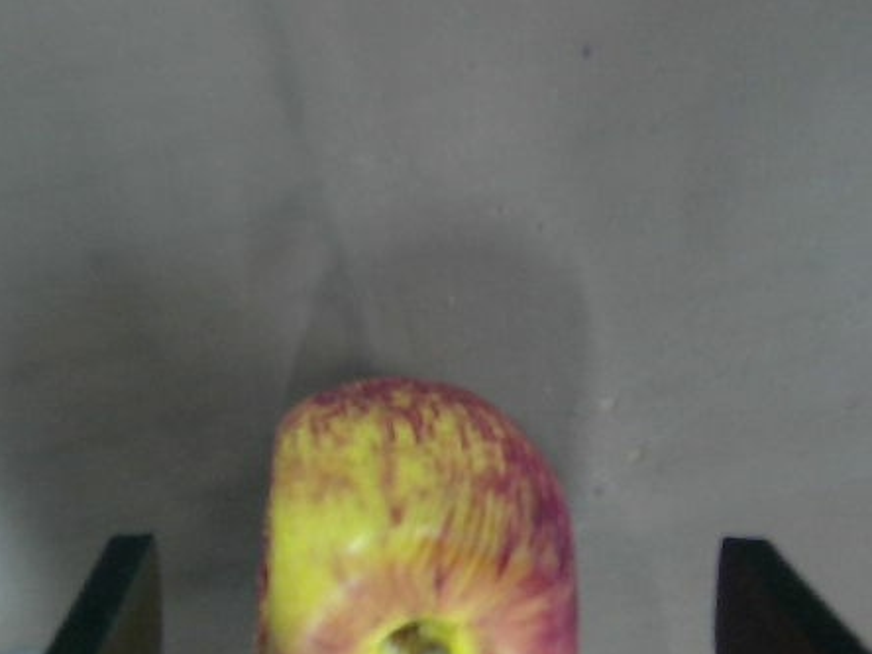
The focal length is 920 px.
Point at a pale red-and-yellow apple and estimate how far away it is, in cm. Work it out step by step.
Pixel: (419, 588)
Edges: (266, 557), (572, 557)
Apparent size = 572 − 266 = 306 px
True size ≈ 5.9 cm
Distance from the camera = focal length × true size / apparent size = 920 × 5.9 / 306 = 17.7 cm
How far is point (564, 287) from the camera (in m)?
0.22
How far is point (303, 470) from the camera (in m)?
0.18
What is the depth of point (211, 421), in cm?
22.9
